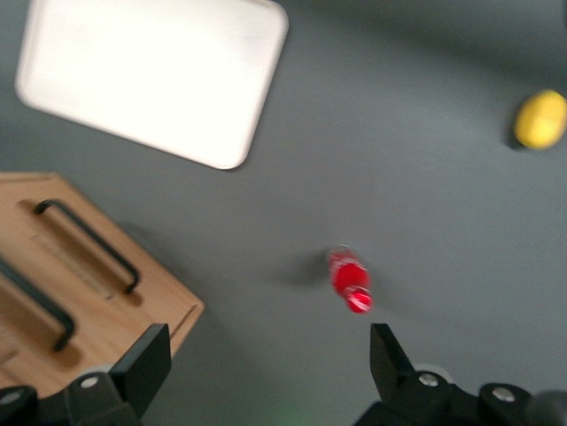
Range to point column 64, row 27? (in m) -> 0.536 m
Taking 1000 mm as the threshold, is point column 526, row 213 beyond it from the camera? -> no
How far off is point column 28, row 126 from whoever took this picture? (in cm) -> 56.0 cm
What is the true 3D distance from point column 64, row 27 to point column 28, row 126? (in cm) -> 16.9 cm
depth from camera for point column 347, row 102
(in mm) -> 549 mm
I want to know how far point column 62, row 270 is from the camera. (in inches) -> 16.0 in
